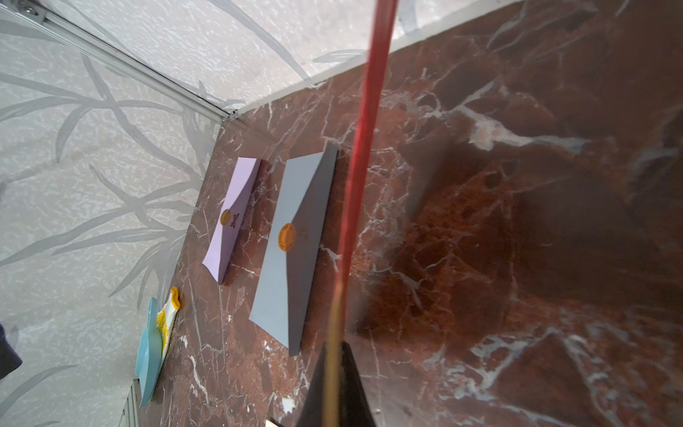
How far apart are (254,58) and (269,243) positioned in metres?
0.314

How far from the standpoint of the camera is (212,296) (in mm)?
438

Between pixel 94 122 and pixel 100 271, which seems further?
pixel 100 271

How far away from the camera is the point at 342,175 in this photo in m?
0.275

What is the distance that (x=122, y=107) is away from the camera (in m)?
0.573

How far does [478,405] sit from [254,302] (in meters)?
0.274

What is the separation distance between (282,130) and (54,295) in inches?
25.12

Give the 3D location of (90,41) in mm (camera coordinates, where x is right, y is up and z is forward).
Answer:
(-511, 341, 503)

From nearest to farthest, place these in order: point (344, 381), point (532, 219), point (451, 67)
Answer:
point (344, 381) → point (532, 219) → point (451, 67)

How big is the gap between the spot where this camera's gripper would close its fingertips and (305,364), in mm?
177

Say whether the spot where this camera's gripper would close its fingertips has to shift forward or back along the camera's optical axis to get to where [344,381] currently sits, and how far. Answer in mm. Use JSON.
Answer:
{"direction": "back", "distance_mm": 23}

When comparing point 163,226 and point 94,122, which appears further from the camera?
point 163,226

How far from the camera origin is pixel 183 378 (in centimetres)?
43.9

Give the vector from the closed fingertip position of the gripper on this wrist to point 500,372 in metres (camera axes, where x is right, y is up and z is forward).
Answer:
(0.097, -0.035, 0.045)

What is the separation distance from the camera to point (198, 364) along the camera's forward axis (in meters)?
0.410

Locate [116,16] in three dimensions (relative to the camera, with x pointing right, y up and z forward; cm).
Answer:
(-38.5, 33.0, 42.5)

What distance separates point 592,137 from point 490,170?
0.051 m

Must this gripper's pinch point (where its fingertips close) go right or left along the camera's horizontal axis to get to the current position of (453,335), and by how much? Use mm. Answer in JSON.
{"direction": "right", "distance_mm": 79}

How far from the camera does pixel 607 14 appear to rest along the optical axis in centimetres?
14.5

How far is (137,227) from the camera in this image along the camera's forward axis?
0.622 metres

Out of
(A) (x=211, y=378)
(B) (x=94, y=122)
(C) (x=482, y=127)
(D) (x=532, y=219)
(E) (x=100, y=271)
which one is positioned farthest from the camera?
(E) (x=100, y=271)

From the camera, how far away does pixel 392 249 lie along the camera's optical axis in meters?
0.207

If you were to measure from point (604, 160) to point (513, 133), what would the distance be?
0.158ft

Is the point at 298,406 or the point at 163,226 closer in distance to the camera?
the point at 298,406

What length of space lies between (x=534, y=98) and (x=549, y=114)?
16mm

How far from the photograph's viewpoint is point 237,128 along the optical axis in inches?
22.19

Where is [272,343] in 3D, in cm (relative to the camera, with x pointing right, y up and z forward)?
(-7.3, -14.4, 28.8)
